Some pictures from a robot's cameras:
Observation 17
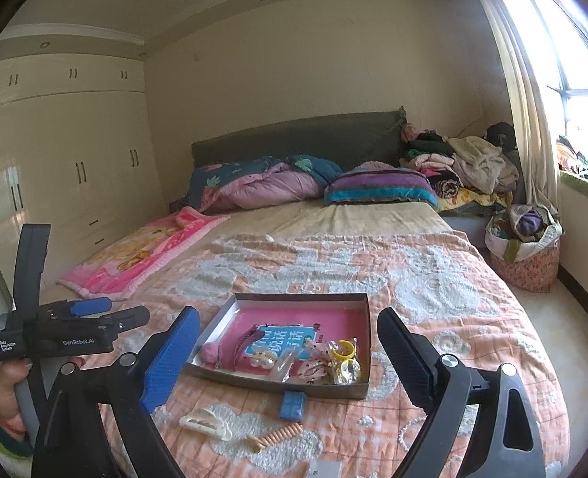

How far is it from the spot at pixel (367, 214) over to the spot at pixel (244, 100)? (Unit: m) That's roughly 1.96 meters.
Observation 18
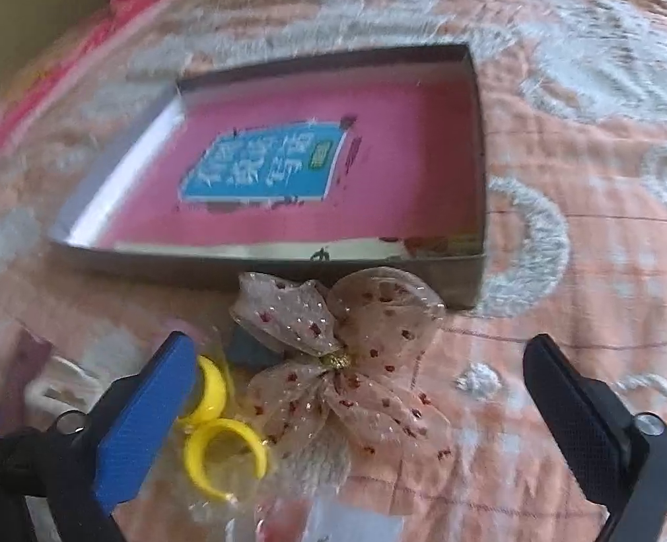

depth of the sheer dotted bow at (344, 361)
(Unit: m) The camera is 0.18 meters from the sheer dotted bow at (344, 361).
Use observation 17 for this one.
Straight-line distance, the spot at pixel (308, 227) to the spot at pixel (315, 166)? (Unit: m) Just about 0.57 meters.
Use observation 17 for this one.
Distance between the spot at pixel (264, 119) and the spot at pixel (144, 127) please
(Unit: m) ~1.62 meters
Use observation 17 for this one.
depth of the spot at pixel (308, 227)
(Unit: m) Roughly 1.03 meters.
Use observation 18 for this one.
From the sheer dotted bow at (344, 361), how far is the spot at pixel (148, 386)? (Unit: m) Just about 0.10 meters.
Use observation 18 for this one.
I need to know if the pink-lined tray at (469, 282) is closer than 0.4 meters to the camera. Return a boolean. True
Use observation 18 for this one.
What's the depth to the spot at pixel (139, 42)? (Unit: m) 0.65 meters.
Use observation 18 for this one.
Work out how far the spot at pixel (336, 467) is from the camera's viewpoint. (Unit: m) I'd say 0.17 meters.
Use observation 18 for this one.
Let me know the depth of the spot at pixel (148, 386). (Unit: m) It's roughly 0.09 meters from the lens.
